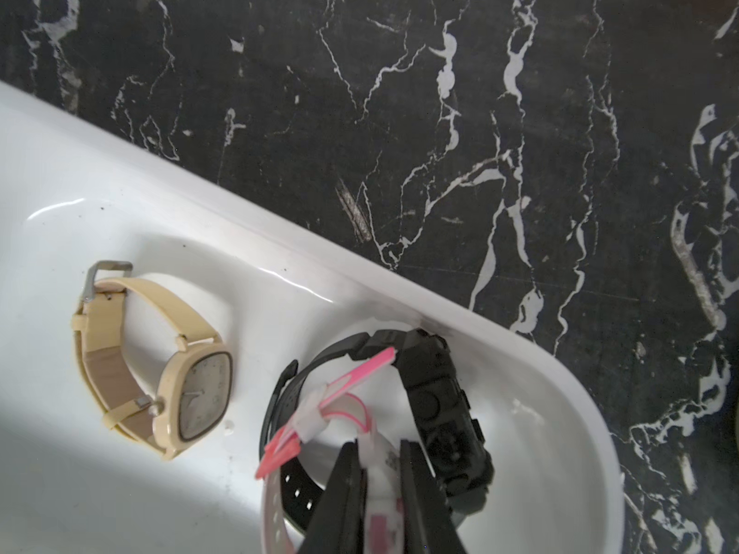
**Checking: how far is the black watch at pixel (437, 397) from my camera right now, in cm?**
9.7 cm

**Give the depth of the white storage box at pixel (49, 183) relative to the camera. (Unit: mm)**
130 mm

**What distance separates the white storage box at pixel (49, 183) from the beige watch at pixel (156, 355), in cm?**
7.6 cm

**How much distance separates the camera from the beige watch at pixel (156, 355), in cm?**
14.0 cm

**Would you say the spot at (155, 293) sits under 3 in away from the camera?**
no

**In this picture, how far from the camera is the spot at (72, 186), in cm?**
13.5 cm

